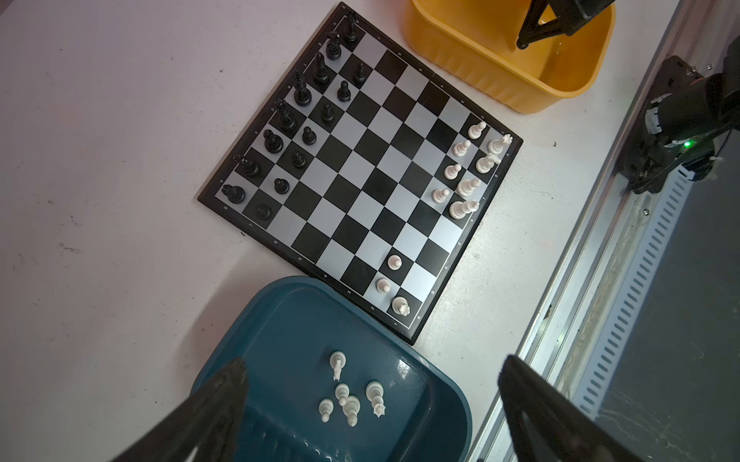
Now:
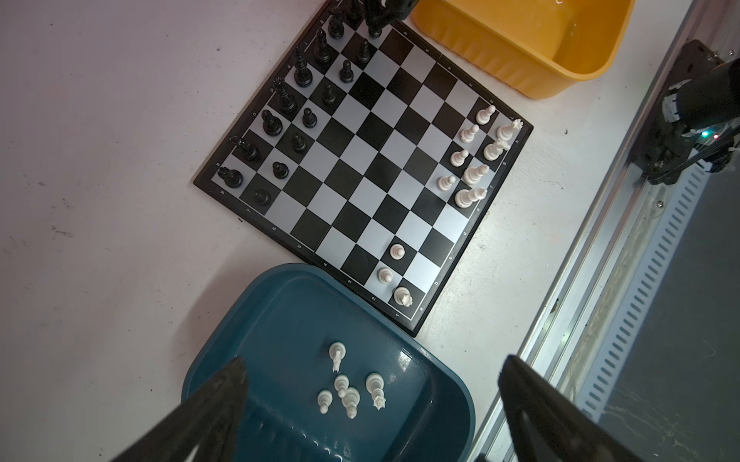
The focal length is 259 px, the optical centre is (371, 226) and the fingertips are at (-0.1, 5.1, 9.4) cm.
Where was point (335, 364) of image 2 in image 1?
[336, 373]
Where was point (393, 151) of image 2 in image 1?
[389, 165]
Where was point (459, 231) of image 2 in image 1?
[454, 241]
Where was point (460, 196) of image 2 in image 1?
[454, 208]
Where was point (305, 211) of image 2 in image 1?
[306, 225]
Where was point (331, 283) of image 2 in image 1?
[331, 294]
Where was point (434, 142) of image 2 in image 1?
[428, 156]
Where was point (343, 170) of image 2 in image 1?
[342, 185]
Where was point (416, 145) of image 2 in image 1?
[412, 160]
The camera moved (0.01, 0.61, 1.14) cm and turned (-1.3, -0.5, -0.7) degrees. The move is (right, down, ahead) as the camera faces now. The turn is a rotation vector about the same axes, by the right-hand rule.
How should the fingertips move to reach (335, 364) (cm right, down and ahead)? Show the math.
Same point in image 1: (336, 373)
Lens distortion: small
With the camera's turn undone = (336, 373) rotated by (1.3, 0.5, 0.7) degrees = (337, 365)
Shift in x = 337 − 335 = 2 px, too small to triangulate
Estimated depth ≈ 26.1 cm
Right of the camera ≈ -3.6 cm
Down from the camera ≈ 13.0 cm
From the fingertips = (right, down, depth) − fingertips = (-3.6, 13.0, 26.1) − (-0.1, 5.1, 9.4) = (-3.5, 7.9, 16.7) cm
Would the fingertips close on that exact spot? no
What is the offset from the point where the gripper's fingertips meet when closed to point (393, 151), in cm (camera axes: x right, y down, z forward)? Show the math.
Same point in image 1: (389, 165)
Lens distortion: small
With the camera's turn undone = (389, 165) rotated by (1.3, 0.5, 0.7) degrees = (392, 159)
Shift in y = 159 − 151 = 8 px, too small to triangulate
Estimated depth ≈ 29.7 cm
Right of the camera ≈ 2.5 cm
Down from the camera ≈ -8.1 cm
From the fingertips = (right, down, depth) − fingertips = (2.5, -8.1, 29.7) − (-0.1, 5.1, 9.4) = (2.6, -13.2, 20.3) cm
Would the fingertips close on that exact spot? no
